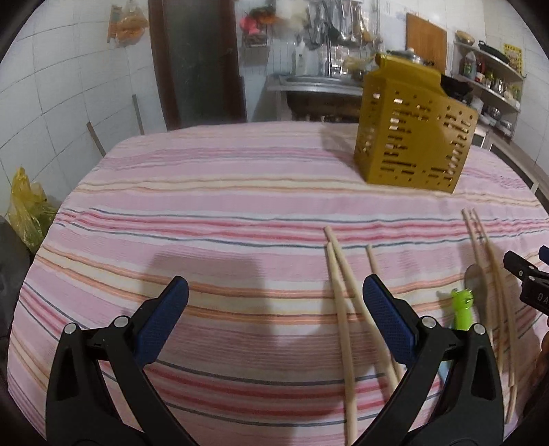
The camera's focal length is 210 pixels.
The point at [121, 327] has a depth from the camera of 0.05 meters.
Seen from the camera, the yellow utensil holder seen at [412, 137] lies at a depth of 0.19 meters.
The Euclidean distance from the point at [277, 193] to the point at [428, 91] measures 0.21 meters.
